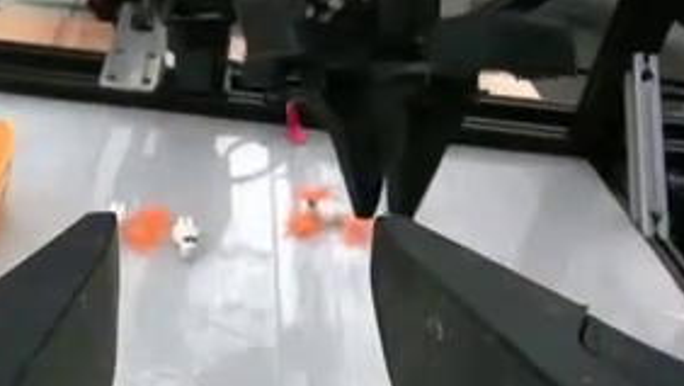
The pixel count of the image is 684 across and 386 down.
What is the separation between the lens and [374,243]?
0.110 metres

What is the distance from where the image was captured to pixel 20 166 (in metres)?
0.565

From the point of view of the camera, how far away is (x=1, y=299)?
74 millimetres

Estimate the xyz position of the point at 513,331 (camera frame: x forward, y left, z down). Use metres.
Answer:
(0.078, -0.015, 0.012)

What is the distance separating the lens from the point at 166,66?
0.697 metres

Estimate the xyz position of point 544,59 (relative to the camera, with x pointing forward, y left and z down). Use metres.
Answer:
(0.362, -0.085, -0.059)

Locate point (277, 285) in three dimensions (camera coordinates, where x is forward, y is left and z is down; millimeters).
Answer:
(525, 44, 60)

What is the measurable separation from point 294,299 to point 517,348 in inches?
17.63

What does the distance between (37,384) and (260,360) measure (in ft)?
1.356

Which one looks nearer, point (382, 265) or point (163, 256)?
point (382, 265)

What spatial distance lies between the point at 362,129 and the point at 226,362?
0.155m

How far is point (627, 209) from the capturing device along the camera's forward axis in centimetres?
69.7

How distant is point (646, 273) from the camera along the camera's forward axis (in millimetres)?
630

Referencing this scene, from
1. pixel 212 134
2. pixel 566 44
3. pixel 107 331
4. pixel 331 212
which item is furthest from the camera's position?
pixel 212 134

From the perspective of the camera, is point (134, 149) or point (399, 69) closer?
point (399, 69)

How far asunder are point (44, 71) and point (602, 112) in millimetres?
490

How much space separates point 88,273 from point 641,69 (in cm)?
68.4

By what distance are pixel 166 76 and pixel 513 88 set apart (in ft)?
1.141

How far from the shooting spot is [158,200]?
56.9 cm

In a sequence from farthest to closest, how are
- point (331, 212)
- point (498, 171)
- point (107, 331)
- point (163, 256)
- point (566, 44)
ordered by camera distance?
point (498, 171) > point (331, 212) > point (163, 256) > point (566, 44) > point (107, 331)

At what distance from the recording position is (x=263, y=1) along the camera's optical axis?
37.3cm

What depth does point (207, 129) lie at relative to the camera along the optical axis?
663mm

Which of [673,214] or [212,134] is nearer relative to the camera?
[212,134]
